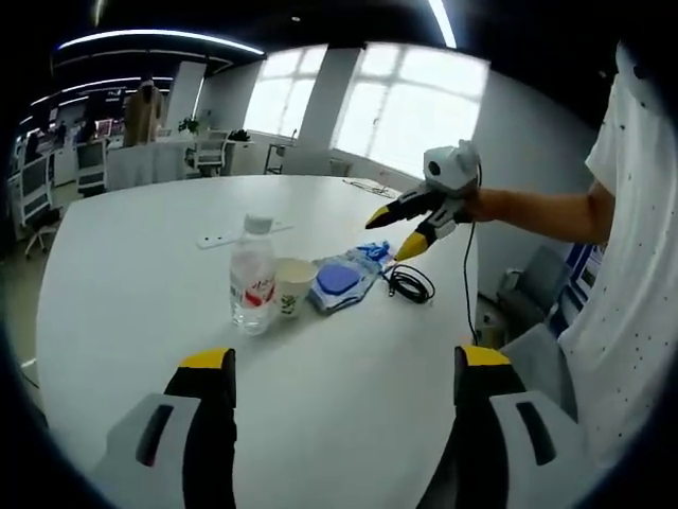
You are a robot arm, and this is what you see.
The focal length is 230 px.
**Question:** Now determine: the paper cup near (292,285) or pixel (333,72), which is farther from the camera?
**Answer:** Pixel (333,72).

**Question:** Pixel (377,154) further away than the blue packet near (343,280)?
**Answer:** Yes.

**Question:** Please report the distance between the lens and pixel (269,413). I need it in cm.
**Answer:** Roughly 19.7 centimeters.

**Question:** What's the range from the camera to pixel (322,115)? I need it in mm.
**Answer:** Roughly 2794 millimeters.

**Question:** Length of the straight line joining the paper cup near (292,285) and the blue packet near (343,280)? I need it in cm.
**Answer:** Roughly 17.6 centimeters.

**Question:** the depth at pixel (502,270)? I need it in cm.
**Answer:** Roughly 202.7 centimeters.

